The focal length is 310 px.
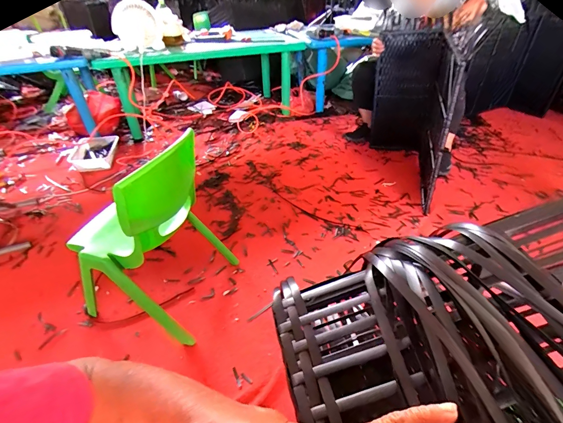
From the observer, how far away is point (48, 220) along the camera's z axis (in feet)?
4.505

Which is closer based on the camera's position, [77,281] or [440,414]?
[440,414]

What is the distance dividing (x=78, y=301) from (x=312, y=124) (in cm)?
161.6

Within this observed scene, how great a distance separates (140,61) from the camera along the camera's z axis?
162.3cm

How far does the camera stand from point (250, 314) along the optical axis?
0.960 meters

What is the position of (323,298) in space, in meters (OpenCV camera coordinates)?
(0.041, 0.085, 0.303)

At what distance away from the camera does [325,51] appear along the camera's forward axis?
2084 millimetres

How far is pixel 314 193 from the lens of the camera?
1.465 m

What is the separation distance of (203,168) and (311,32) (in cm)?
107.1

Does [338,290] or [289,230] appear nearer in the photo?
[338,290]

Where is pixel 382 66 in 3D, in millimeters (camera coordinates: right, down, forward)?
(507, -726, 1554)

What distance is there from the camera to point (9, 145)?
1.931 metres

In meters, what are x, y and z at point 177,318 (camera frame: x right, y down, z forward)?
(-0.318, 0.327, 0.951)

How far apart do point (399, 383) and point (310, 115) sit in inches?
86.21

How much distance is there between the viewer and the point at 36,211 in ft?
4.525

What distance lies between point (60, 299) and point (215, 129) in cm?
128.9

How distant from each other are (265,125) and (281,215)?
0.887m

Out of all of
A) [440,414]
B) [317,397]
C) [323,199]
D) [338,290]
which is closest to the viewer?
[440,414]

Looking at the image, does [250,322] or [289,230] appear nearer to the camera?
[250,322]

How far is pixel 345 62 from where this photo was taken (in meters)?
2.548

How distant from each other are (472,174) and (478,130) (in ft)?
1.954

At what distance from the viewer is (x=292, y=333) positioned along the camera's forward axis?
282 millimetres

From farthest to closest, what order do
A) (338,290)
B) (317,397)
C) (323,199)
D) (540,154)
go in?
(540,154), (323,199), (338,290), (317,397)
